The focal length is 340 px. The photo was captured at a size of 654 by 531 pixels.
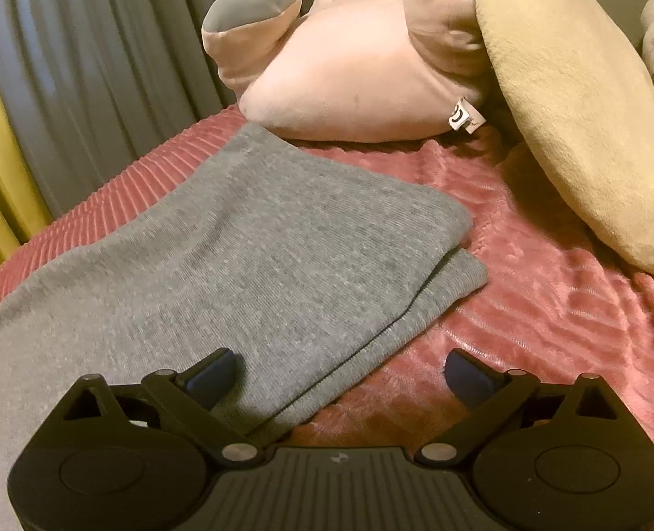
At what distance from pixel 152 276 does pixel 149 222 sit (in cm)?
6.1

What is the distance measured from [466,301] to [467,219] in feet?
0.141

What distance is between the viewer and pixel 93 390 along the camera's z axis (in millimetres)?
69

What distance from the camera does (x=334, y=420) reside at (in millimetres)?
125

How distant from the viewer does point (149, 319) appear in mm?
170

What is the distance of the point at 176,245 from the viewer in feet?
0.691

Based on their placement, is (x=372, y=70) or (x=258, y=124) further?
(x=258, y=124)

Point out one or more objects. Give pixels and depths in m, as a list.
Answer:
- pants (176, 257): 0.203 m
- cream cushion (575, 117): 0.114 m
- bedspread (539, 311): 0.135 m
- pink plush pillow (358, 71): 0.236 m

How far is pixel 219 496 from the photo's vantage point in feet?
0.140

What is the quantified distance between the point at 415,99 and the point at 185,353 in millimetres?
239

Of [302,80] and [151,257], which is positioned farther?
[302,80]

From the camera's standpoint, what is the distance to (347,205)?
0.188 m

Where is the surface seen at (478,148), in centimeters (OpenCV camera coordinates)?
(12.9, -10.2, 25.5)

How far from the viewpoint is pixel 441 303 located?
14.2 centimetres

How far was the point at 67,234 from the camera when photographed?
37.4 cm

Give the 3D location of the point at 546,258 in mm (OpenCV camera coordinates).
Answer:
(120, -4, 156)

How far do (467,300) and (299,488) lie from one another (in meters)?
0.127

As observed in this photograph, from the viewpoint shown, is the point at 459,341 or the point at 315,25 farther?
the point at 315,25
